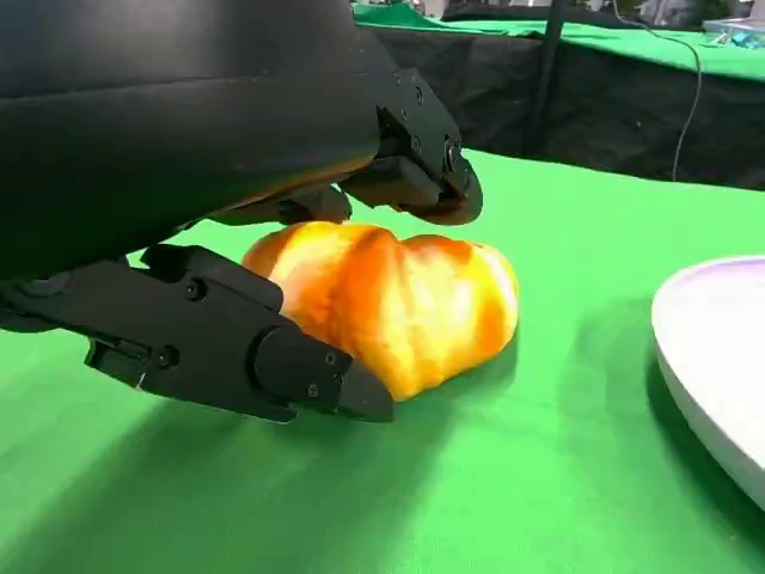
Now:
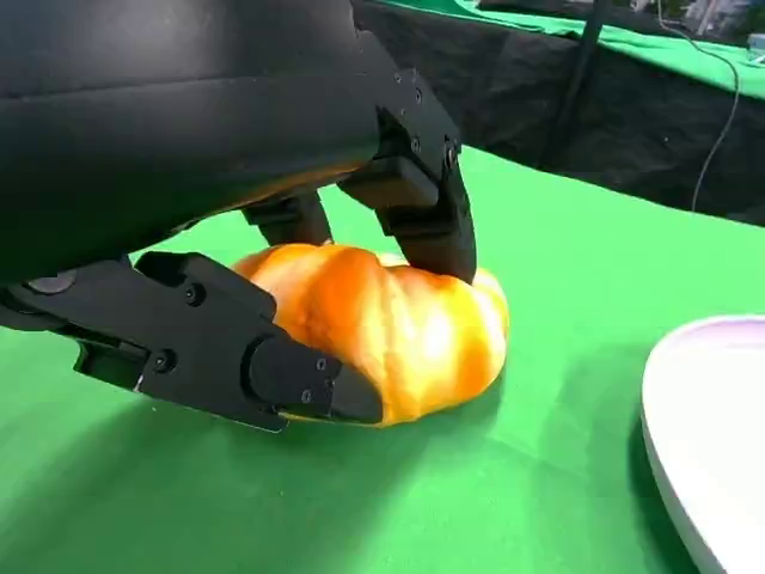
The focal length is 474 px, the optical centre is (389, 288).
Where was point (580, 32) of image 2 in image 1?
[542, 32]
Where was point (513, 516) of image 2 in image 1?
[545, 455]
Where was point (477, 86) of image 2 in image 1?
[450, 93]
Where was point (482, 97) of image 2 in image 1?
[456, 103]
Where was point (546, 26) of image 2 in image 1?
[510, 29]
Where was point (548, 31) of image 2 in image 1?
[511, 33]
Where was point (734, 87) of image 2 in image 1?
[696, 68]
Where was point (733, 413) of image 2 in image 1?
[742, 344]
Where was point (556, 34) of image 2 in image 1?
[520, 35]
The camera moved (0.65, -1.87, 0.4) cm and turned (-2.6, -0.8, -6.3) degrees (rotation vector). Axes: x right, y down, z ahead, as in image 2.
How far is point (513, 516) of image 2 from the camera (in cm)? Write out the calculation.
Same point in image 1: (545, 455)
Lens distortion: small
With the camera's turn undone = (545, 455) rotated by (2.6, 0.8, 6.3) degrees = (532, 448)
Parallax in y = 448 - 516 = -68 px
Pixels from centre = 448 - 288 = 160 px
Depth = (focal length * move down - pixels from centre * move ahead) / parallax = (474 * (-1.87) - 160 * 0.4) / (-68) = (-886.38 - 64) / (-68) = -950.38 / (-68) = 14.0 cm
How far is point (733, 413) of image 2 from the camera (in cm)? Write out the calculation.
Same point in image 1: (742, 344)
Lens distortion: small
With the camera's turn undone = (742, 344) rotated by (2.6, 0.8, 6.3) degrees = (743, 362)
Parallax in y = 362 - 413 = -51 px
Pixels from centre = 362 - 288 = 74 px
Depth = (focal length * move down - pixels from centre * move ahead) / parallax = (474 * (-1.87) - 74 * 0.4) / (-51) = (-886.38 - 29.6) / (-51) = -915.98 / (-51) = 18.0 cm
